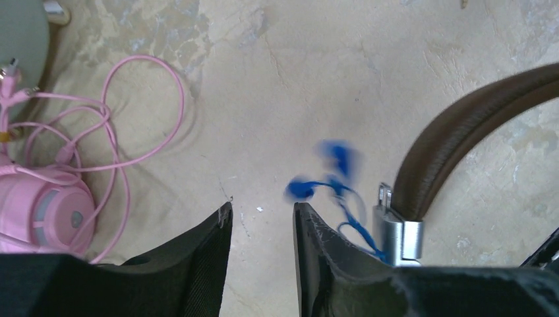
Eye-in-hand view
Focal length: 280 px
Input: To avoid crossing, the arm entering from the image's right edge should take which object, the brown leather headband or the pink headphones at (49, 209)?
Output: the brown leather headband
Input: Making a collage where they overlap and the real depth order is kept, which of the pink headphones or the brown leather headband goes behind?
Output: the pink headphones
Input: Suppose we store range-from-camera for the pink headphones and the brown leather headband. Which gets the minimum of the two ranges, the pink headphones or the brown leather headband?
Output: the brown leather headband
Input: Moving a pointer rightward across the image, is the pink headphones reached after the brown leather headband?
Output: no
Input: In top-left-origin pixel coordinates, would checking whether the y of the pink headphones exceeds the y of the brown leather headband return true?
Output: yes
